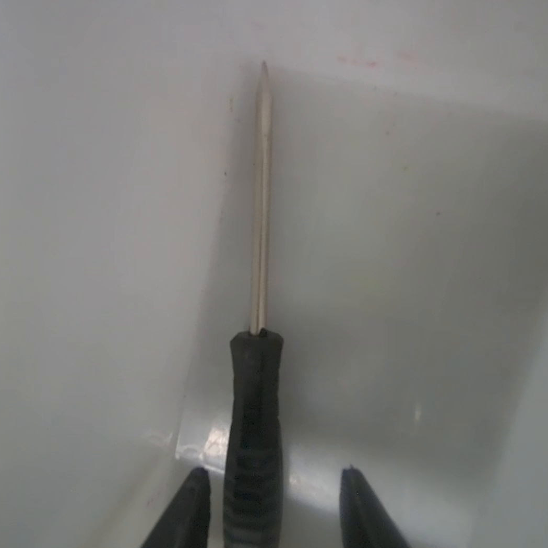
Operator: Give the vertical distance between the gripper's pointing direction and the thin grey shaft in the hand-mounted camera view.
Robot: up 8.7 centimetres
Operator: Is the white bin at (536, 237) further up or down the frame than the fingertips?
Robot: up
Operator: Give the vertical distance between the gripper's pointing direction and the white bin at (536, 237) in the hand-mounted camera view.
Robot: up 5.7 centimetres
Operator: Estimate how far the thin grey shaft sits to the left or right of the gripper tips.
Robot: left 0.7 centimetres
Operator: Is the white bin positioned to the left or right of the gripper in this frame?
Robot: right
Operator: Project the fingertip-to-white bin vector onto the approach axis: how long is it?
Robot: 2.9 centimetres
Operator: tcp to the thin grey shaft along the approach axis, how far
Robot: 4.9 centimetres
